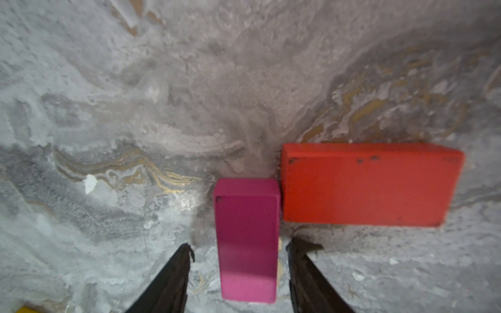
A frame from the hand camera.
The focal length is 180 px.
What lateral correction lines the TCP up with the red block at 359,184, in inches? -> 1.7 to the right
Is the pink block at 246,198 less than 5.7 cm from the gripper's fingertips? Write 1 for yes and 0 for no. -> 1
